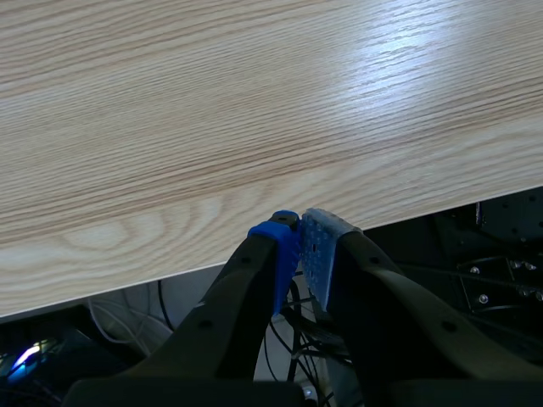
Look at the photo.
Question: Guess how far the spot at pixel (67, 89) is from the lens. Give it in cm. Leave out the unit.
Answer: 18.7

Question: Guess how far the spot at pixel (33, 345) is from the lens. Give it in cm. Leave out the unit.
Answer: 80.6

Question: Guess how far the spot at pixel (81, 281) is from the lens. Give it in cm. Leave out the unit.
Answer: 17.3

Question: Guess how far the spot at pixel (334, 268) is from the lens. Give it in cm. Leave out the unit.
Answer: 10.4

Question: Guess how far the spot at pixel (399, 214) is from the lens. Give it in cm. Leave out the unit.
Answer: 16.5

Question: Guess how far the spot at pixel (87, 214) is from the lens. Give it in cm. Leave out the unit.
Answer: 17.7

